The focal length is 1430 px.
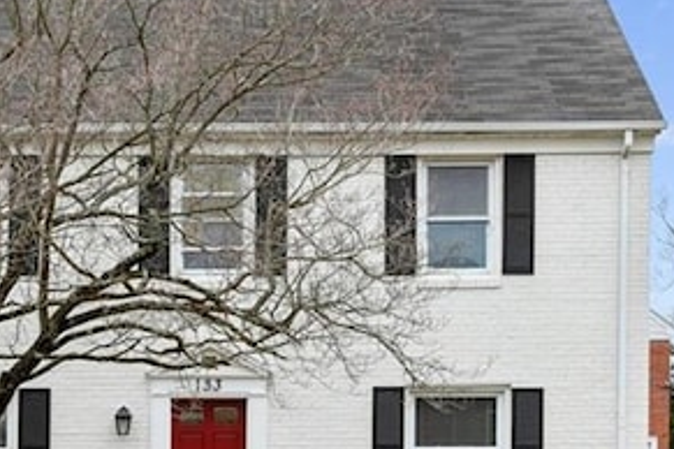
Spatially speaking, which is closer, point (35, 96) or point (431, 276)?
point (35, 96)

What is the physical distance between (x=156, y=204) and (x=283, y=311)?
70.9 inches

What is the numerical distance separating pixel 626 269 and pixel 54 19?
8102 millimetres

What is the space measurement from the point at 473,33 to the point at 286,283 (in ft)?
25.6

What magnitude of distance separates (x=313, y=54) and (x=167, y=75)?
1343mm

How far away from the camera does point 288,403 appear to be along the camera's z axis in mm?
16496

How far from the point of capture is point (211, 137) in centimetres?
1256

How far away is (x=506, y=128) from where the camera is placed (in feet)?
54.6

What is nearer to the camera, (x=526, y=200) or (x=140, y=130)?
(x=140, y=130)

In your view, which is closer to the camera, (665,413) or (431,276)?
(431,276)

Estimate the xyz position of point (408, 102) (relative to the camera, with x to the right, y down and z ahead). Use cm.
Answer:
(72, -124, 1501)

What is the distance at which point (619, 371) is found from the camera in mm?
16841

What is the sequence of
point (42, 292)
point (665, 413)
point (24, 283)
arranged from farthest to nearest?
point (665, 413), point (24, 283), point (42, 292)

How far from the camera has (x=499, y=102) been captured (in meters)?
17.0

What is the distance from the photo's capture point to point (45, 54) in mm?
11250

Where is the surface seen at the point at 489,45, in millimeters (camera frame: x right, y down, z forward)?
(1863, -2201, 18208)

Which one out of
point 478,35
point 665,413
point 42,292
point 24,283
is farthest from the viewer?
point 665,413

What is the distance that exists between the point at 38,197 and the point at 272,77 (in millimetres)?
2280

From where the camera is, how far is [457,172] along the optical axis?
17084 mm

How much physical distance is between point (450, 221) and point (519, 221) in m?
0.79

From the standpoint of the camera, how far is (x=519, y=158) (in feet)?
55.4

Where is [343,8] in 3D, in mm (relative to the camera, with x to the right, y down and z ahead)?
(50, -1856, 12573)

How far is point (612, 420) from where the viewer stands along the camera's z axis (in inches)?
662
